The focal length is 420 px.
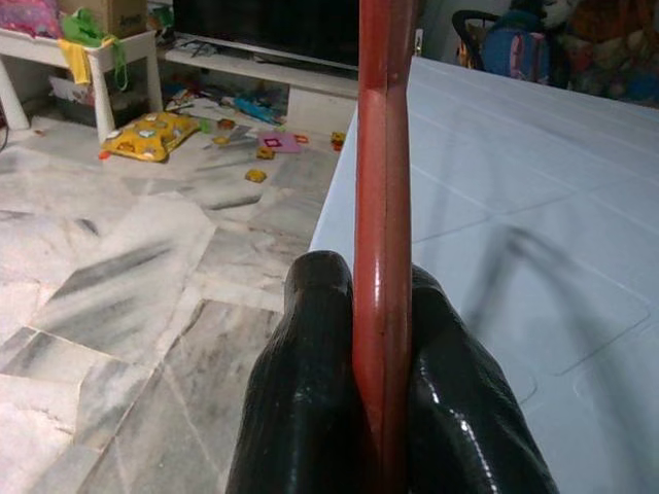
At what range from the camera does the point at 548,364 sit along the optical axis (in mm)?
211

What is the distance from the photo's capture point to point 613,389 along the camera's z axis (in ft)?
0.673

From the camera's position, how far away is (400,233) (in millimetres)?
68

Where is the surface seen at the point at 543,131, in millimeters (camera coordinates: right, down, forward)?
(271, -149, 534)

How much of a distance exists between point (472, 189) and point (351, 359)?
32.1cm

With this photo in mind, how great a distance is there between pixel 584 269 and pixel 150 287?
106.8 centimetres

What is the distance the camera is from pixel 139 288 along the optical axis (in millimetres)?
1112

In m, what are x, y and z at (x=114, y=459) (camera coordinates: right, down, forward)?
(-0.412, 0.403, 0.788)

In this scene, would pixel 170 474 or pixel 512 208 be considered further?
pixel 170 474

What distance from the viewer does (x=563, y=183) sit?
1.326 ft

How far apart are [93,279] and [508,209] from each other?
3.659 ft

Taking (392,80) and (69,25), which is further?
(69,25)

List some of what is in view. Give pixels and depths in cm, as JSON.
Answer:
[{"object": "red bar", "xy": [383, 184], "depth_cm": 7.2}]

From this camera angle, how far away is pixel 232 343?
1018 millimetres

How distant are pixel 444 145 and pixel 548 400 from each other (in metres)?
0.295

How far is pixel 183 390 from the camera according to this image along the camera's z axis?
90.7 cm

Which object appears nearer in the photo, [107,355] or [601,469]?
[601,469]

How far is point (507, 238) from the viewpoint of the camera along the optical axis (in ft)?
0.993
